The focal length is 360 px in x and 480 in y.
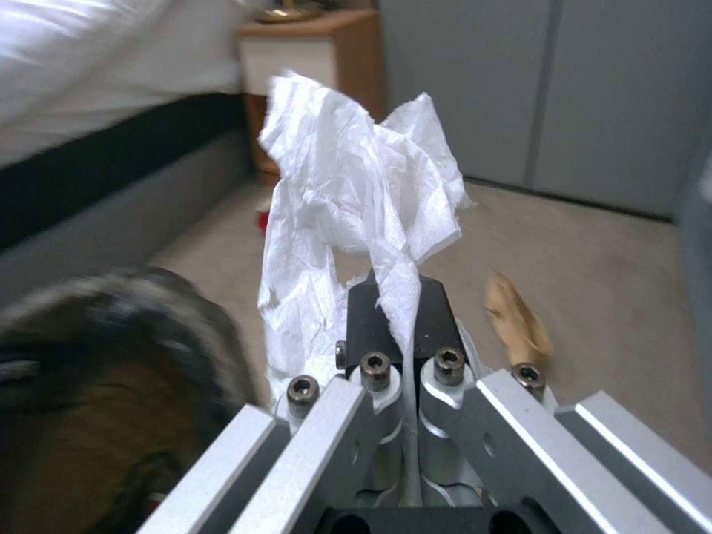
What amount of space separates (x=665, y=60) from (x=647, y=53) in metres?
0.039

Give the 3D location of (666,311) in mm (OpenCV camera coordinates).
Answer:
(655, 72, 761)

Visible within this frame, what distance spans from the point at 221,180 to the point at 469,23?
0.874 meters

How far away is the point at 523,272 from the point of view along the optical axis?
89.6 centimetres

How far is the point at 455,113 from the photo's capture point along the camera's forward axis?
1.152 metres

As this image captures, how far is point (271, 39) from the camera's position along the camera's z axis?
108.3 cm

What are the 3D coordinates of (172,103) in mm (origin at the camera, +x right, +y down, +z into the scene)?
(-547, -362, 1061)

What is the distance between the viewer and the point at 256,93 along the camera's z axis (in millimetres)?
1192

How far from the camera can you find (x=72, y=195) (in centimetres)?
89.2

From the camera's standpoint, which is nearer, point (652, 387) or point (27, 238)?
point (652, 387)

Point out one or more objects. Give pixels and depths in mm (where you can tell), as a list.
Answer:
- tan paper bag [517,322]: 724 mm
- crumpled white tissue [357,200]

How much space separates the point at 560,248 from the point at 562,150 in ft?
0.762

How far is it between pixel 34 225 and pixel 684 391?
1365mm

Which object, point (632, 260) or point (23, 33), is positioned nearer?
point (23, 33)

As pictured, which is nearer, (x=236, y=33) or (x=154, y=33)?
(x=154, y=33)

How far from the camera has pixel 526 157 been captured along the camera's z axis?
3.580 feet

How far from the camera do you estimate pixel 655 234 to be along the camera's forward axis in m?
0.948

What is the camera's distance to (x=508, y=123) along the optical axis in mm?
1075
